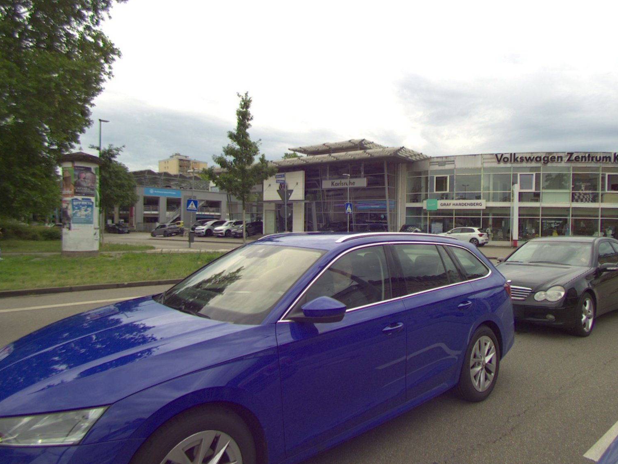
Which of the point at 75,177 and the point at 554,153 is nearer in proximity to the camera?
the point at 75,177

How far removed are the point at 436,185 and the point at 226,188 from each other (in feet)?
93.0

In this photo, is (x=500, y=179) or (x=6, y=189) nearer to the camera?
(x=6, y=189)

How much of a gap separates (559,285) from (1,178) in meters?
28.1

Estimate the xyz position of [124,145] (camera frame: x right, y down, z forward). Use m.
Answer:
(-10.96, -4.92, 24.16)

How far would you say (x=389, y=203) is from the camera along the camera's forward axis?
3756 centimetres

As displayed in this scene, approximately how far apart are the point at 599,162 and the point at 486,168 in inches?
319

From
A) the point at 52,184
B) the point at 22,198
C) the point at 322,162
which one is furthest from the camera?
the point at 322,162

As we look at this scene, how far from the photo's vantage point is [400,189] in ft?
121

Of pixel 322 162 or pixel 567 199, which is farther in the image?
pixel 322 162

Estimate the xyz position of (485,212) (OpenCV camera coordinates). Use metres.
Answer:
(16.64, -1.76, 37.96)

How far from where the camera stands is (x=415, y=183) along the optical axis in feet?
123

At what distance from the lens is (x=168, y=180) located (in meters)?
77.7

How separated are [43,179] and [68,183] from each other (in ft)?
29.8

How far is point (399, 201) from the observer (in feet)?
121

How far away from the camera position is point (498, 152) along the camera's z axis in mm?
32582

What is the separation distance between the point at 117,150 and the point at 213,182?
11053 mm

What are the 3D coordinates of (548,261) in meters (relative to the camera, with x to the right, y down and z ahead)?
(3.97, 0.47, 6.67)

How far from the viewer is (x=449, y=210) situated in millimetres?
35536

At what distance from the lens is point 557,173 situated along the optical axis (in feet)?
112

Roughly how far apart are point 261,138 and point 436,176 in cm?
2710

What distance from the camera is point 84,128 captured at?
25.9 metres

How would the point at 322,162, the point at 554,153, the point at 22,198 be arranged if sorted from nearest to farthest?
the point at 22,198
the point at 554,153
the point at 322,162
